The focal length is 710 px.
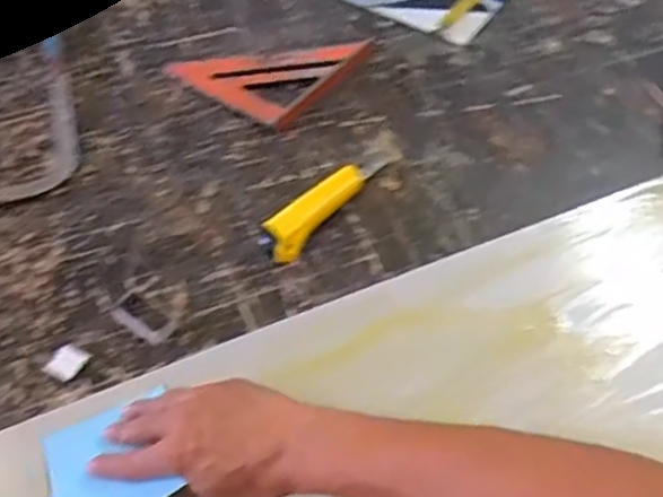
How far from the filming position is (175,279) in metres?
0.636

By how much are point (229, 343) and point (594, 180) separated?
1.310 ft

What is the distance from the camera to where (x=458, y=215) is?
2.248 ft

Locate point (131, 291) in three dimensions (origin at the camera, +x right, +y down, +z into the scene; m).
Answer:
(-0.177, 0.039, 0.625)

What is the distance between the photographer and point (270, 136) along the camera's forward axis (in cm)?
75.3

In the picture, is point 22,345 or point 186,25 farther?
point 186,25

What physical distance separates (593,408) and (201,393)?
0.323 meters

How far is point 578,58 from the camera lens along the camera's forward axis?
84.5 cm

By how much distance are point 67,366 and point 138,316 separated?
0.069m

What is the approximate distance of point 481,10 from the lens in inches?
35.14

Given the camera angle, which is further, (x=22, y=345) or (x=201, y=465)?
(x=22, y=345)

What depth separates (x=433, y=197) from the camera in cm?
69.9

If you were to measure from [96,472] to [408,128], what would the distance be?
1.545ft

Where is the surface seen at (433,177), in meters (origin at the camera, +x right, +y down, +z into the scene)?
(0.103, -0.072, 0.715)

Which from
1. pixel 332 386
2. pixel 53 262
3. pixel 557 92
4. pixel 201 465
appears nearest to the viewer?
pixel 201 465

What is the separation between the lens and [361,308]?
1.989 feet

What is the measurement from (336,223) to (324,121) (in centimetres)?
15.3

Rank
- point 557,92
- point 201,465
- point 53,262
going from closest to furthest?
point 201,465 → point 53,262 → point 557,92

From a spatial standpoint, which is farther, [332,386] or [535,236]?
[535,236]

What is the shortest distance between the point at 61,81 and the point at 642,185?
639 mm

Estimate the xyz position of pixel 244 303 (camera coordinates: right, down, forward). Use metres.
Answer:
(-0.077, 0.048, 0.624)

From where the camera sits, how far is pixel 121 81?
0.809 meters

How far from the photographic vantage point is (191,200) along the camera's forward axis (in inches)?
27.47
